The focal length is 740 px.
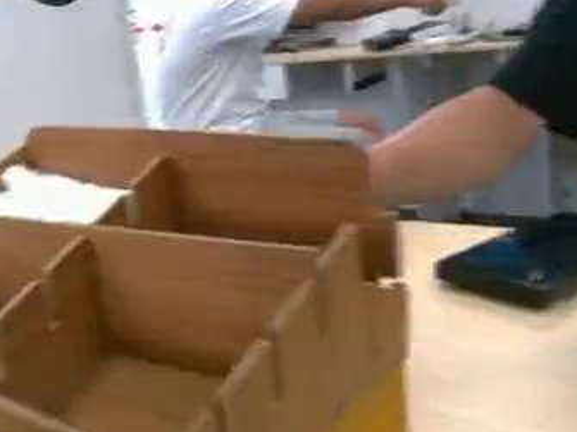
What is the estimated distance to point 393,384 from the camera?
10.28 inches

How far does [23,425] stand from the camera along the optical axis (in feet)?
0.640

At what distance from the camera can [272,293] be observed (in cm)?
23.2

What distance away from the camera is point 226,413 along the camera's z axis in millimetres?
185

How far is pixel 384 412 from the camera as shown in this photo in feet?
0.850

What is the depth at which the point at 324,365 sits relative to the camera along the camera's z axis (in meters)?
0.222
